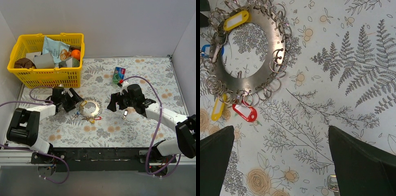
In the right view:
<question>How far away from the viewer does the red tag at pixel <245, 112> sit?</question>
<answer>Around 10.4 in</answer>
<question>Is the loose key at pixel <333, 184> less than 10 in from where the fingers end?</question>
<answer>Yes</answer>
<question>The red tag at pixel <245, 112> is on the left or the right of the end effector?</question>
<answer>Left</answer>
